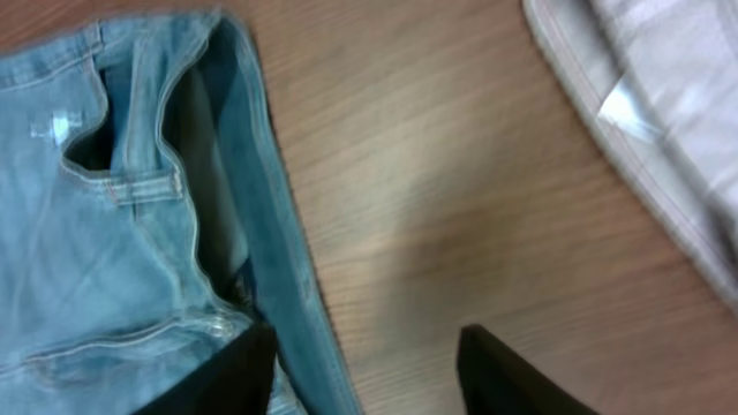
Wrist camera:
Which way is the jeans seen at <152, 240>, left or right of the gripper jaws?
left
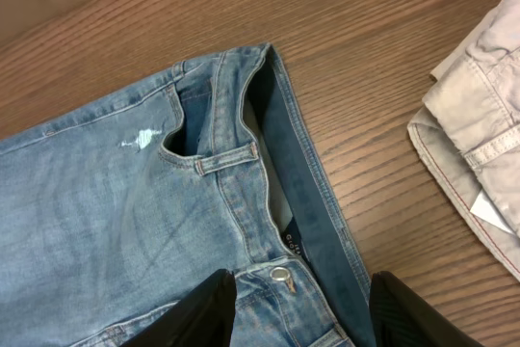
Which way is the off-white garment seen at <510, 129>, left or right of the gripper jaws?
right
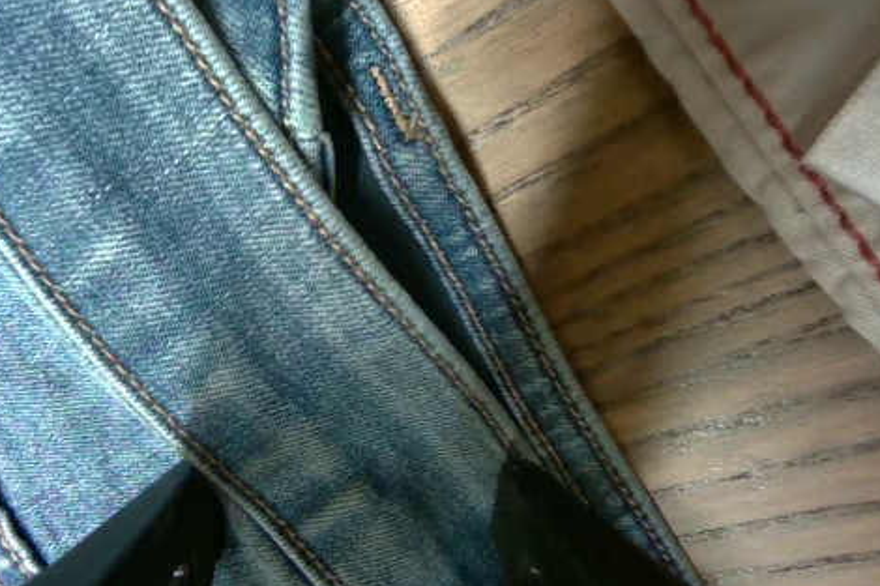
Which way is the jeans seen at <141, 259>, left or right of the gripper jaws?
left
